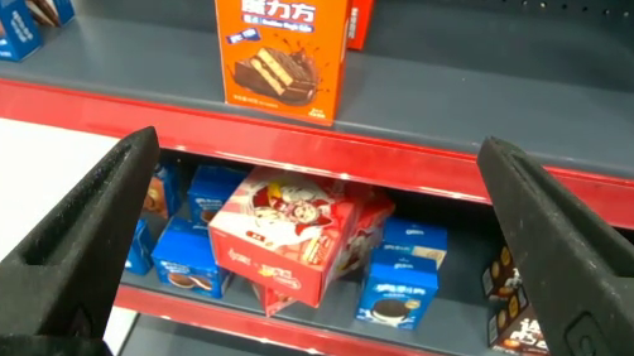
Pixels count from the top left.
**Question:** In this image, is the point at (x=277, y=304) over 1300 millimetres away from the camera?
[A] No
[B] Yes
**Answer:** [A] No

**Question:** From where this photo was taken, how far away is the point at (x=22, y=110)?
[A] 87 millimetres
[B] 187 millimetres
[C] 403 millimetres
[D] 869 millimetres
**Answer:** [C] 403 millimetres

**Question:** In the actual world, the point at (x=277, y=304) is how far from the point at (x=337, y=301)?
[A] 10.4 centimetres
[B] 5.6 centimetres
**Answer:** [A] 10.4 centimetres

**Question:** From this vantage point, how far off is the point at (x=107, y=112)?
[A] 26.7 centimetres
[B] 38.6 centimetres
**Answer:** [B] 38.6 centimetres

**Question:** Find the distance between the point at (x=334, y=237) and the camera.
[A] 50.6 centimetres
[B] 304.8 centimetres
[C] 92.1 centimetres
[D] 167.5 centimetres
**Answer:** [A] 50.6 centimetres

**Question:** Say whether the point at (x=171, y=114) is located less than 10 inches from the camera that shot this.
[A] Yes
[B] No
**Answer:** [B] No

